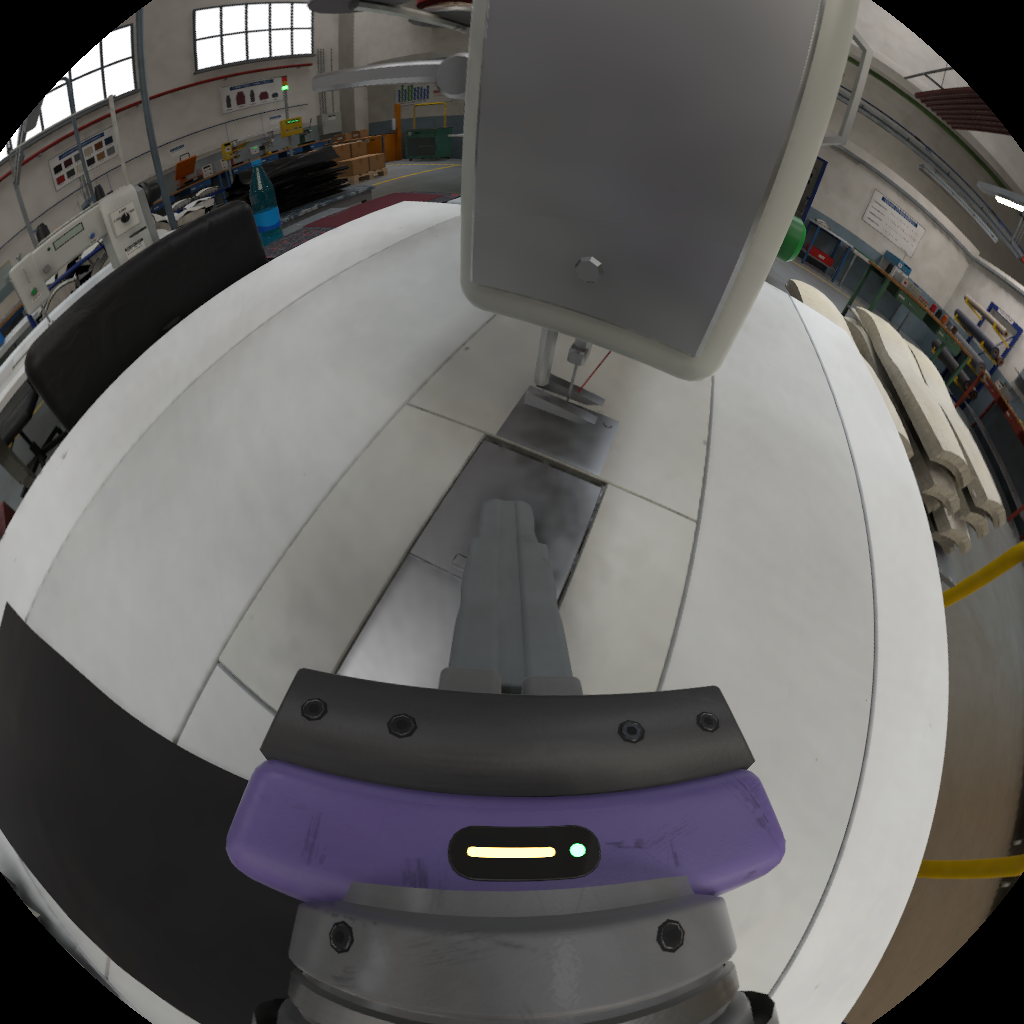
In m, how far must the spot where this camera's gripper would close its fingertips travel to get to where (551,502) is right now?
0.03

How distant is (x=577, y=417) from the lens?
0.18 meters

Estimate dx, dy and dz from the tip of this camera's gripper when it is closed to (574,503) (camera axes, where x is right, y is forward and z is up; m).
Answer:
(0.033, 0.015, 0.007)

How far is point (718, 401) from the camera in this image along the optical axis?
0.24m

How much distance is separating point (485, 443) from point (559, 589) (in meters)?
0.09

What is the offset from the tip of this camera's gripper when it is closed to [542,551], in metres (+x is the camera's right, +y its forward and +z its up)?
(0.013, -0.043, -0.011)

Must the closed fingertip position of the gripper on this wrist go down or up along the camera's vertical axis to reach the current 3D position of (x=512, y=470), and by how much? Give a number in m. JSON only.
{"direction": "up", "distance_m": 0.023}

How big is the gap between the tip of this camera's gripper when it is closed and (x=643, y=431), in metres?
0.11

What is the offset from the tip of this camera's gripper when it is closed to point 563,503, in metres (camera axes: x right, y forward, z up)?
(0.028, 0.015, 0.007)

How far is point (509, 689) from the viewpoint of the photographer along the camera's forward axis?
0.244ft

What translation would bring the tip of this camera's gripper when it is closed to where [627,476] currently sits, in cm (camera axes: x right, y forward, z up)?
(6.5, 2.7, 2.1)

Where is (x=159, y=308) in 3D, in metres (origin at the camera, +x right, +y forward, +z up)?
(-0.411, 0.254, 0.237)

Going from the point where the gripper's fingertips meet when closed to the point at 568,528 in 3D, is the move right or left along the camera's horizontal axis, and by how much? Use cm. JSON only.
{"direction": "right", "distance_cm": 2.9}

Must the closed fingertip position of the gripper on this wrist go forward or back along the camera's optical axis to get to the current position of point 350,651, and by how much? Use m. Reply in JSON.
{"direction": "back", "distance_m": 0.027}

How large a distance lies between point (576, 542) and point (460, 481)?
0.209 ft

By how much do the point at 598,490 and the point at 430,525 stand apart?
85mm

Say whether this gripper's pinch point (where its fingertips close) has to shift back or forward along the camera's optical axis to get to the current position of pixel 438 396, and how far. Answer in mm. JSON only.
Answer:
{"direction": "forward", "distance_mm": 47}

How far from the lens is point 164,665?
0.12 meters

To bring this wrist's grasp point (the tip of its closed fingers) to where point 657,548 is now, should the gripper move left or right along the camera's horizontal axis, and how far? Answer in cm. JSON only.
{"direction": "right", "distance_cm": 7.4}

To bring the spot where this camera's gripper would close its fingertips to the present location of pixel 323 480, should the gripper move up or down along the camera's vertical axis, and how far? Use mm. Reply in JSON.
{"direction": "up", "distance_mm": 19}
